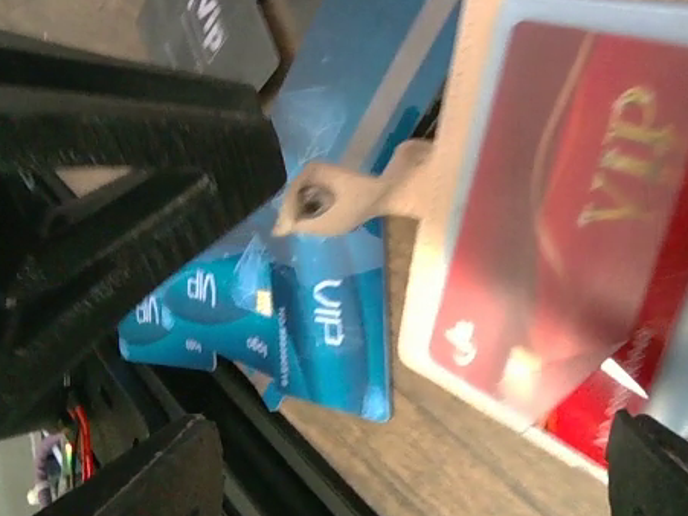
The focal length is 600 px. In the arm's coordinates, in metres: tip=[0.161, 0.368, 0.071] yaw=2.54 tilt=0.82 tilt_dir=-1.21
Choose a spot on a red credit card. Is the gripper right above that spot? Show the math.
Red credit card: at (615, 133)
Where the gripper would land: (559, 391)
Gap right in the image ≈ 0.014 m
Gap up in the image ≈ 0.056 m
Image right, in the arm's axes = (cos(yaw), sin(yaw)) = (cos(2.54), sin(2.54)) = (-0.824, 0.566)
Image up, in the arm's axes = (-sin(yaw), cos(yaw)) = (-0.566, -0.824)
Move = gap right · image right + gap up · image up = 0.014 · (-0.824, 0.566) + 0.056 · (-0.566, -0.824) = (-0.043, -0.038) m
New position = tip + move = (0.161, 0.368) + (-0.043, -0.038) = (0.118, 0.330) m
Length of the move = √((-0.043)² + (-0.038)²) = 0.057 m
Lined up (within 0.02 m)? 0.057 ≥ 0.02, so no
